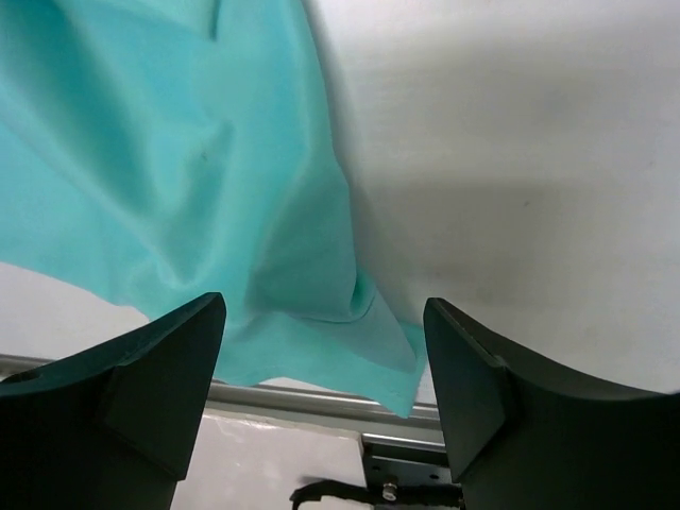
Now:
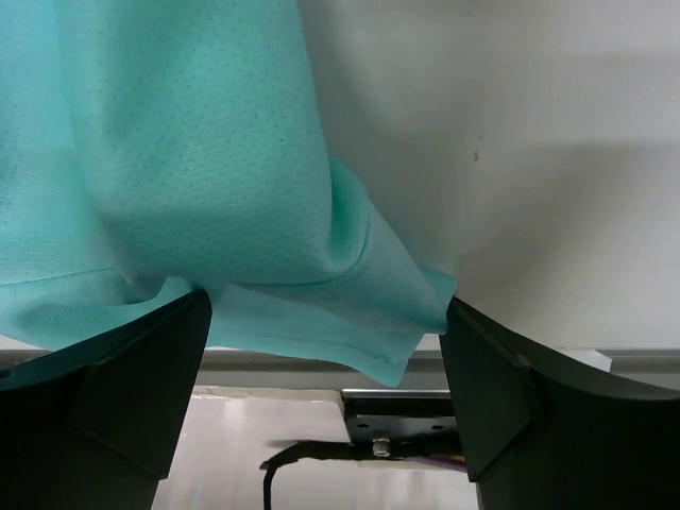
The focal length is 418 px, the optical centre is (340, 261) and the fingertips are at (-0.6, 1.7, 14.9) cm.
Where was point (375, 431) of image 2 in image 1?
[386, 476]
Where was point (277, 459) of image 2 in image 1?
[304, 491]
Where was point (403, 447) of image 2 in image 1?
[407, 494]
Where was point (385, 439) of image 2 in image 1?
[393, 485]
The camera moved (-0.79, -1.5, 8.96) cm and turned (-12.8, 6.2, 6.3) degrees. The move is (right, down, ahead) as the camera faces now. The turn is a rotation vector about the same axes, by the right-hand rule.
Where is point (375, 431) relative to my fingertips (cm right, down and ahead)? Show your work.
Same point in image 1: (386, 476)
Lens distortion: small
With the camera's turn undone = (386, 476) rotated by (12.8, -6.2, -6.3) degrees = (355, 364)
Parallax in y = 364 - 431 = -67 px
Pixels from centre = 364 - 261 = 103 px
Depth = (focal length · move down - pixels from centre · move ahead) / parallax = (418 · (-1.5) - 103 · 8.96) / (-67) = (-627 - 922.88) / (-67) = -1549.88 / (-67) = 23.1 cm
Right of the camera = (x - centre x) · depth / focal length = (375 - 340) · 23.1 / 418 = 1.9 cm
Down from the camera = (y - centre y) · depth / focal length = (431 - 261) · 23.1 / 418 = 9.4 cm
From the fingertips = (right, down, depth) - fingertips = (1.9, 9.4, 23.1) - (-0.6, 1.7, 14.9) = (2.5, 7.7, 8.2) cm
Would closing now pinch that exact spot? no
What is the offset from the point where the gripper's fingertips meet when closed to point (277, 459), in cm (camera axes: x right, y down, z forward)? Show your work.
Same point in image 1: (304, 491)
Lens distortion: small
With the camera's turn undone = (304, 491) rotated by (12.8, -6.2, -6.3) degrees = (282, 388)
Parallax in y = 388 - 459 = -71 px
Pixels from centre = 388 - 261 = 127 px
Depth = (focal length · move down - pixels from centre · move ahead) / parallax = (418 · (-1.5) - 127 · 8.96) / (-71) = (-627 - 1137.92) / (-71) = -1764.92 / (-71) = 24.9 cm
Right of the camera = (x - centre x) · depth / focal length = (277 - 340) · 24.9 / 418 = -3.8 cm
Down from the camera = (y - centre y) · depth / focal length = (459 - 261) · 24.9 / 418 = 11.8 cm
From the fingertips = (right, down, depth) - fingertips = (-3.8, 11.8, 24.9) - (-0.6, 1.7, 14.9) = (-3.2, 10.1, 10.0) cm
Would closing now pinch that exact spot? no
